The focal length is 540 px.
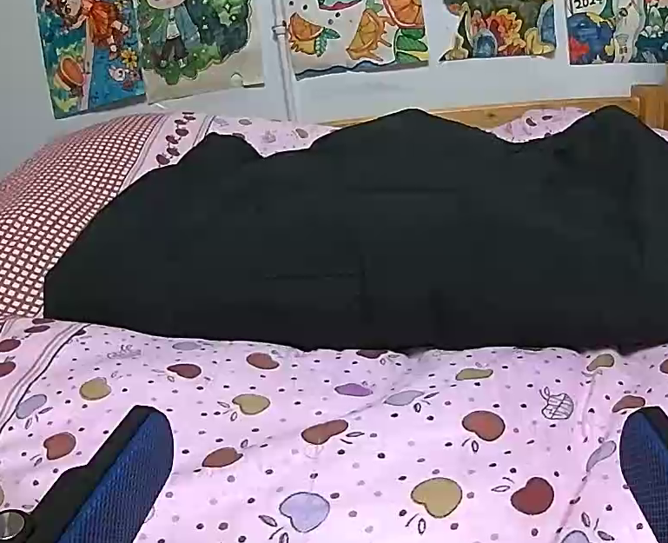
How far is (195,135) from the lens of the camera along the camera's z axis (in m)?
0.716

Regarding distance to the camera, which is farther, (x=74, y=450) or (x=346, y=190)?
(x=346, y=190)

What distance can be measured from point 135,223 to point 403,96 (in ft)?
2.292

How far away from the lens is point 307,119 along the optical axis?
3.318 feet

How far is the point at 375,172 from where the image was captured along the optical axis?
1.441 feet

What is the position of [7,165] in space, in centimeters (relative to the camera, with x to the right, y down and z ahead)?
(-78.9, -24.1, 109.5)

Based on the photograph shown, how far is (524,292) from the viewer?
31.9cm

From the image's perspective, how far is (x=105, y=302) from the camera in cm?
37.0

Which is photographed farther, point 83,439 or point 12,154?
point 12,154

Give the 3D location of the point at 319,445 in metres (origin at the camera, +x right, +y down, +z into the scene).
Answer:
(-0.007, 0.073, 0.220)

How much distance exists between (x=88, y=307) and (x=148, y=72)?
0.771 meters

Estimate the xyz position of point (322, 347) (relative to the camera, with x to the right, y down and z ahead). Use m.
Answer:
(-0.007, 0.048, 0.339)

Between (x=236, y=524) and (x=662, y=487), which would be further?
(x=236, y=524)

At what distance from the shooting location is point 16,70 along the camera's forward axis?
0.995 meters

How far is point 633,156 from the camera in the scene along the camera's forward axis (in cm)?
39.6

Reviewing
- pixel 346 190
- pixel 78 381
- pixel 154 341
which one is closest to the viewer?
pixel 78 381

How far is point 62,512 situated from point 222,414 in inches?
7.25

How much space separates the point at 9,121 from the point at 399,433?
1213mm

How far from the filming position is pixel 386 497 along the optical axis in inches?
7.51

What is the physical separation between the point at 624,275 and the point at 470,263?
0.338 ft

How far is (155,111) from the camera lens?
1.019 m

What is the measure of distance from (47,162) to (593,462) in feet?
2.188

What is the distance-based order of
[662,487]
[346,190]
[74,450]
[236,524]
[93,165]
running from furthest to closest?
[93,165], [346,190], [74,450], [236,524], [662,487]
